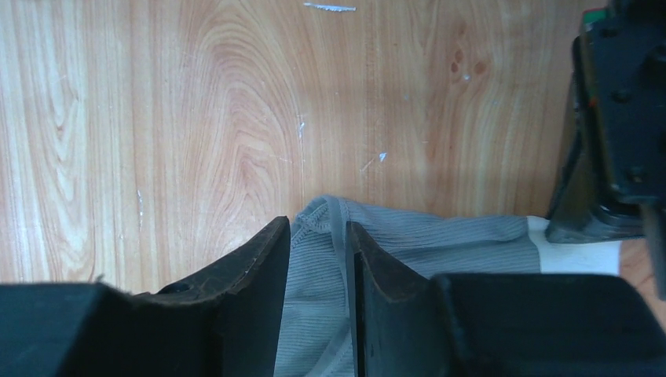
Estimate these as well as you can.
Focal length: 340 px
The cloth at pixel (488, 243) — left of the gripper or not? no
